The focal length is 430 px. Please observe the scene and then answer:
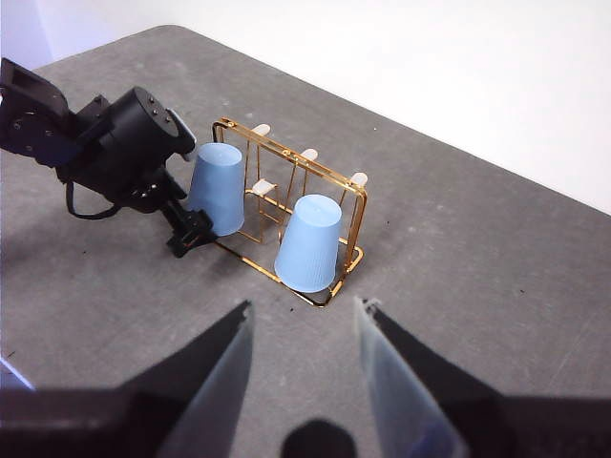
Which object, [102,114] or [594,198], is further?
[594,198]

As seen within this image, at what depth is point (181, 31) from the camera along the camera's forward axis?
106.6 centimetres

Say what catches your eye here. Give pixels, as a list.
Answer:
- rack (285,157)

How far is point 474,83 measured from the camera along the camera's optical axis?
0.782m

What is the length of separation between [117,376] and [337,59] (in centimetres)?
72.3

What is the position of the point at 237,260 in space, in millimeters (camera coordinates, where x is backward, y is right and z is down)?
(-616, -109, 46)

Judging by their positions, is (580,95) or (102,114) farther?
(580,95)

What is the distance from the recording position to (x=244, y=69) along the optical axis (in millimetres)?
981

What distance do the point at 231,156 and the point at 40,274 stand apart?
29.4 centimetres

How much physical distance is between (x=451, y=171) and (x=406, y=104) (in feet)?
0.573

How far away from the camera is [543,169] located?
80.6 cm

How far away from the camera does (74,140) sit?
393mm

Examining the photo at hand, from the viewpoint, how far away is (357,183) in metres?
0.497

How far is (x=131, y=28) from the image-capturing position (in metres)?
1.186

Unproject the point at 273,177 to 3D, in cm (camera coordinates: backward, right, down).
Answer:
(-74.3, -6.8, -8.6)

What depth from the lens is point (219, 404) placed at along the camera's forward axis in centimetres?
9.1

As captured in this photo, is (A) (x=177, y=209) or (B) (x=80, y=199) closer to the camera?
(A) (x=177, y=209)

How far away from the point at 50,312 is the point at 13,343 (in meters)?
0.050
